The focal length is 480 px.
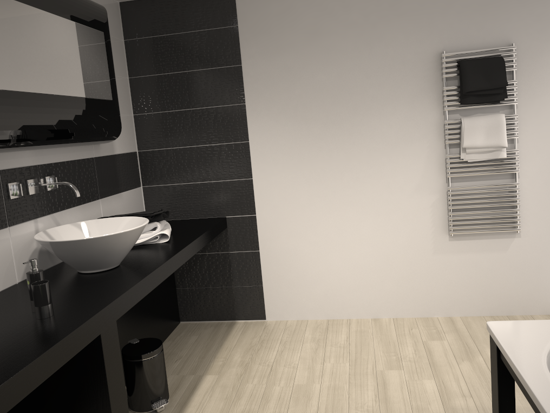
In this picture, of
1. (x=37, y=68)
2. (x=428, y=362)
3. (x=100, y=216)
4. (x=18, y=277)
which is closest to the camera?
(x=37, y=68)

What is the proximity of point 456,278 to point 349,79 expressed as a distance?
163cm

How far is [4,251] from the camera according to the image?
2282mm

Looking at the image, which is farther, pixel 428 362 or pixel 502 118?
pixel 502 118

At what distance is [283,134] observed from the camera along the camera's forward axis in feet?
11.6

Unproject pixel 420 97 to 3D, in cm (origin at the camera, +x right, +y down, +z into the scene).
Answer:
(102, -76, 333)

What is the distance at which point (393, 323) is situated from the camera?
11.6ft

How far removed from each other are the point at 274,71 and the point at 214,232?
49.0 inches

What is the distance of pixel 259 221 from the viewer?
12.0 feet

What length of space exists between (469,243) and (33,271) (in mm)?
2812

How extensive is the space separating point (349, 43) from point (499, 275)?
1968 millimetres

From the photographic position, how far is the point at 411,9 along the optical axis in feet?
10.6

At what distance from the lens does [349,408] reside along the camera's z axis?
2553 millimetres

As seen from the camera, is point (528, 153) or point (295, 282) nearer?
point (528, 153)

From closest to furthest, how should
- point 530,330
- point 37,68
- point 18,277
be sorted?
point 530,330 → point 37,68 → point 18,277

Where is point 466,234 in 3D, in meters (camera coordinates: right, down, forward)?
(1.37, 0.20, 3.45)

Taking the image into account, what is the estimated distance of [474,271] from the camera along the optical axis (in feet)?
11.4

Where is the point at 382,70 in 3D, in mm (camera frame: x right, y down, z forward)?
(758, -956, 3341)

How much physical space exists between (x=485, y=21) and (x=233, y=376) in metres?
2.83

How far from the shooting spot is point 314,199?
3.58 metres

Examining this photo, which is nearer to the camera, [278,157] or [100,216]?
[100,216]

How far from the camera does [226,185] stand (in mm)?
3660

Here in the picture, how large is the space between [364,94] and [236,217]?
1.32 meters
